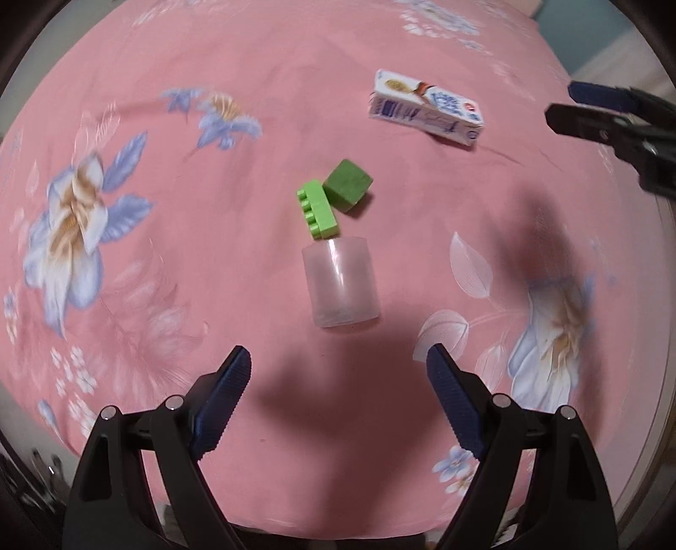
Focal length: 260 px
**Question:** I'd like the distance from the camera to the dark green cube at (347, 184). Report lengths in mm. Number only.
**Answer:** 187

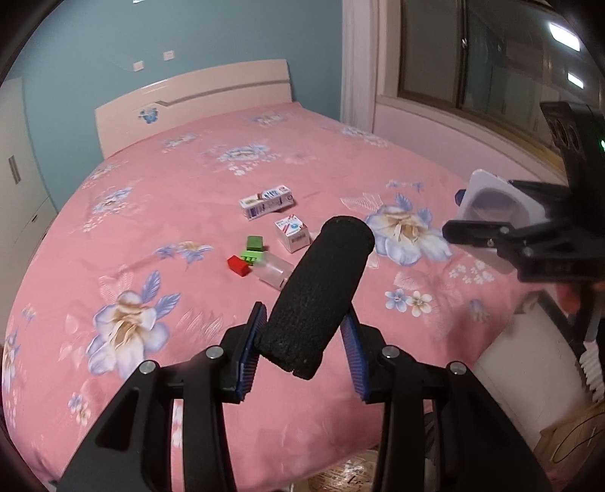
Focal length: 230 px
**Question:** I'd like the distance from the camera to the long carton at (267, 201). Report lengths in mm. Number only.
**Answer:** 518

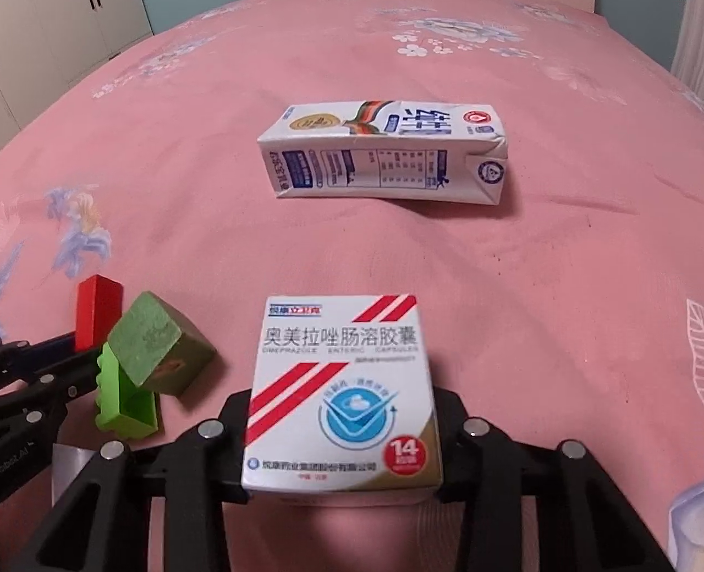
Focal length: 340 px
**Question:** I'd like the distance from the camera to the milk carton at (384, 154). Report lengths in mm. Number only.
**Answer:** 148

